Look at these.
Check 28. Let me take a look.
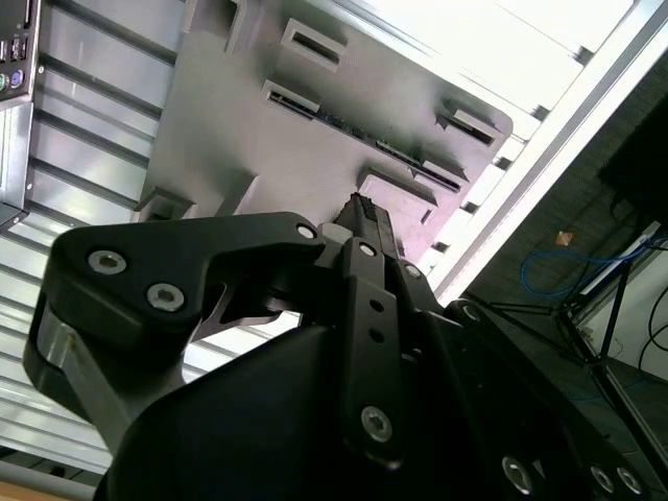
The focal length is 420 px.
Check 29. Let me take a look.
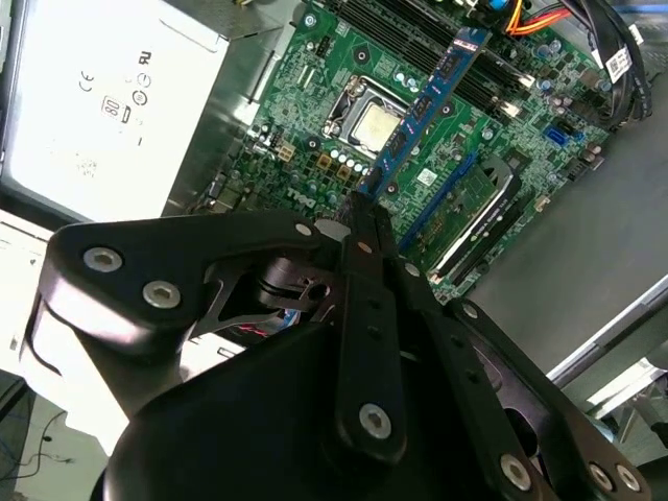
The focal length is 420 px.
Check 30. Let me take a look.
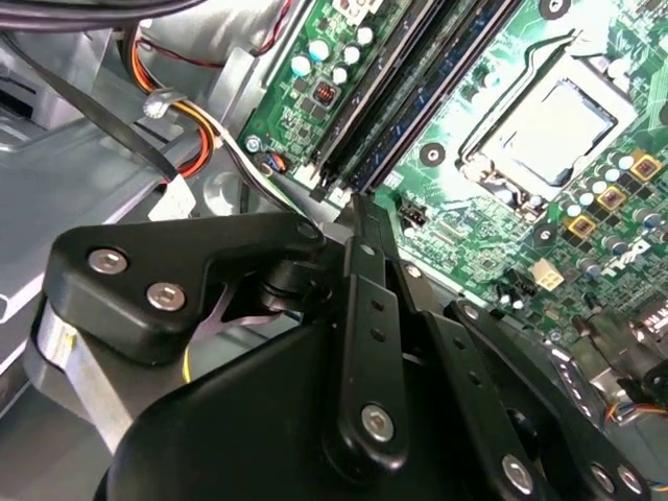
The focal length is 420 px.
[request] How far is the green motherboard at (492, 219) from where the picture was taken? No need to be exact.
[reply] Around 8 in.
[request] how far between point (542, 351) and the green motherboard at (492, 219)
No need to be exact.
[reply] Somewhere around 4 in.
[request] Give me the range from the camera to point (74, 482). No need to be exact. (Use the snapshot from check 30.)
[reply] Point (74, 482) sits about 6 in away.
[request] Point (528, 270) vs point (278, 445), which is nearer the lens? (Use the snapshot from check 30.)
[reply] Point (278, 445) is closer.
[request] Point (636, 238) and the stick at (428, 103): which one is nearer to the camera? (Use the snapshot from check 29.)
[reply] It's the stick at (428, 103).
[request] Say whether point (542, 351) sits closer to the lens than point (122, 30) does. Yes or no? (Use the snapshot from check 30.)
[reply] No
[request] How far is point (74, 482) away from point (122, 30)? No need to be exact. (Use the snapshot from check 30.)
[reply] Around 7 in, point to point.
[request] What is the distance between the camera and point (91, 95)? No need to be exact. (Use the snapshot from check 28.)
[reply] Around 11 in.
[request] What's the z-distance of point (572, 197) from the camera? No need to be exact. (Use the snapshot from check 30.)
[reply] That's 8 in.
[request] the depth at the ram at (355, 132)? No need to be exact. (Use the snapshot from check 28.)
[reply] It's about 11 in away.
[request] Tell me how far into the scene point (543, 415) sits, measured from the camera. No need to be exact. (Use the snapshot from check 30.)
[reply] Estimated at 4 in.
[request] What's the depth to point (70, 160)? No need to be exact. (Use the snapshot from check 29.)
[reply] Around 8 in.
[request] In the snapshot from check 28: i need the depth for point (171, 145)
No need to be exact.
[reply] Approximately 12 in.
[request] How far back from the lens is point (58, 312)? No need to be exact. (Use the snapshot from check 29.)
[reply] 3 in.
